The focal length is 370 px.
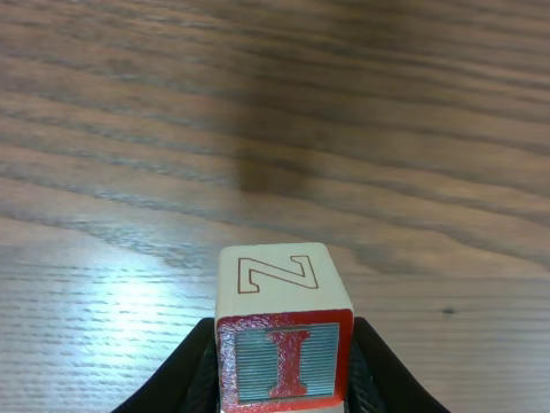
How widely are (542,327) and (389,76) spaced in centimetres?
14.4

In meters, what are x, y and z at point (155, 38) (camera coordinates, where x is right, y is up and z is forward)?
(-0.046, 0.064, 0.142)

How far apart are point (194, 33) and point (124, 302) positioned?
112mm

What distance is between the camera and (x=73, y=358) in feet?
0.52

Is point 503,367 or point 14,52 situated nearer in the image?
point 14,52

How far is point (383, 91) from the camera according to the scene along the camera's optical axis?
15.3 cm

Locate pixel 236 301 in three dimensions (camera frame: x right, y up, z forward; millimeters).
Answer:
(-8, -21, 82)

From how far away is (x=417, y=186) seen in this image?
0.16 m

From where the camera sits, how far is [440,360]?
177 millimetres

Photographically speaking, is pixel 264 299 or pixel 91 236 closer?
pixel 264 299

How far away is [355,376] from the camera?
0.08 meters

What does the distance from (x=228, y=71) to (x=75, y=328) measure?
12.4 cm

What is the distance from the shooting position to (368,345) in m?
0.08

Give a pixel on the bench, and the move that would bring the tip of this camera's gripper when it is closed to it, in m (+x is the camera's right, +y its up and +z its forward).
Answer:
(84,138), offset (-0.074, 0.060, 0.050)

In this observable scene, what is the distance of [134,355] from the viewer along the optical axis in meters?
0.16

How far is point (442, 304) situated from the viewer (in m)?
0.17

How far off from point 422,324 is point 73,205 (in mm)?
161
